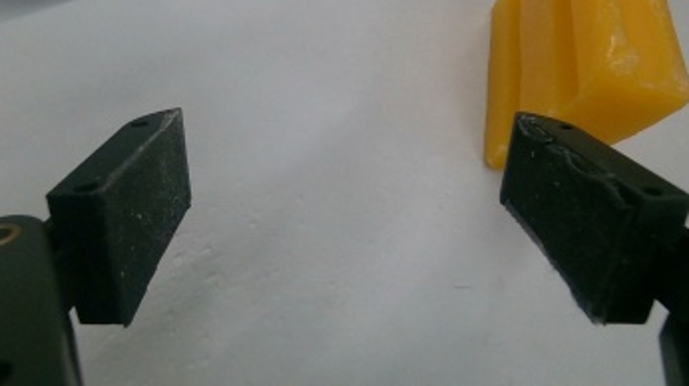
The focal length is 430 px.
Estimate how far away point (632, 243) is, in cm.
7.0
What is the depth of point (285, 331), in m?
0.136
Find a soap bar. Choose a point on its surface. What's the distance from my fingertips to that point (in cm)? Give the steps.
Where the fingertips would meet: pixel (337, 128), depth ~ 10.8 cm
Soap bar: pixel (598, 72), depth ~ 12.9 cm
Forward = object depth - fingertip depth = 12.9 - 10.8 = 2.1 cm
Right of the fingertips ~ 7.9 cm
Down from the fingertips ~ -1.8 cm
Distance = sqrt(forward**2 + right**2 + down**2) = sqrt(2.1**2 + 7.9**2 + (-1.8)**2) = 8.4 cm
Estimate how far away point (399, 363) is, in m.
0.138
